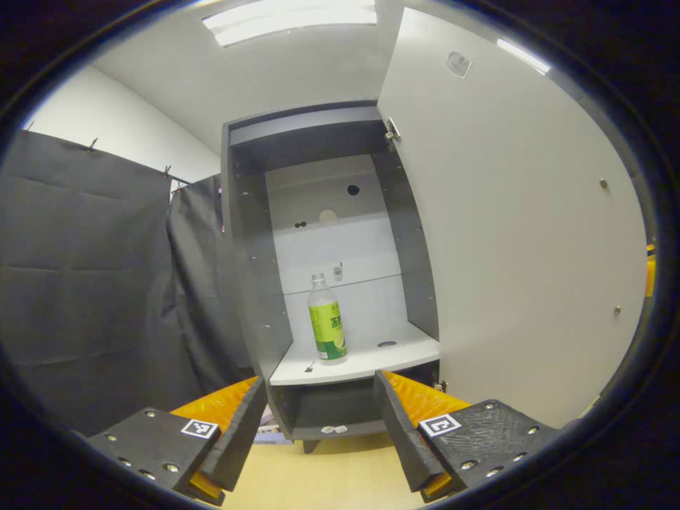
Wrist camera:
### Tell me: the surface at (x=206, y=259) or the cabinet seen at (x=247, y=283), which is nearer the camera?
the cabinet seen at (x=247, y=283)

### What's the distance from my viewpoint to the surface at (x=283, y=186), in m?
0.710 m

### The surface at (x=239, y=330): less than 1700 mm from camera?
yes

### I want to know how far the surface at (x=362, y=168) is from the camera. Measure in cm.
72.9 cm

